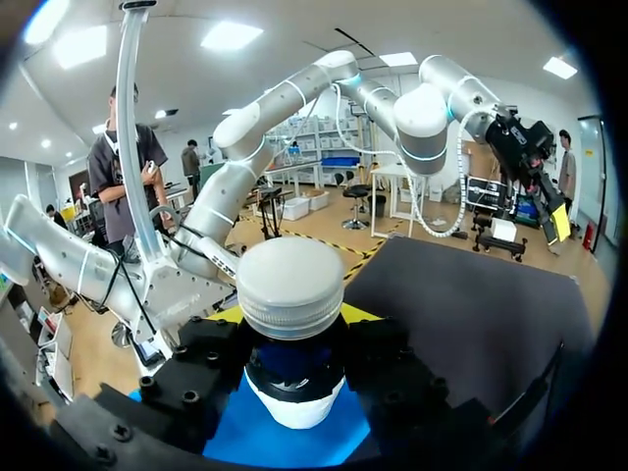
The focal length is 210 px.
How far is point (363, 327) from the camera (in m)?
0.081
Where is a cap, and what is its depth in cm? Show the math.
Position in the image: (288, 280)
Endpoints: (237, 288), (342, 288)
Span in the image = 342 - 237 = 105 px
Physical span ~ 3.9 cm
Depth = focal length * physical span / span in the image = 210 * 3.9 / 105 = 7.8 cm
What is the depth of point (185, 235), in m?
0.433
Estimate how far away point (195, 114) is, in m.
4.191
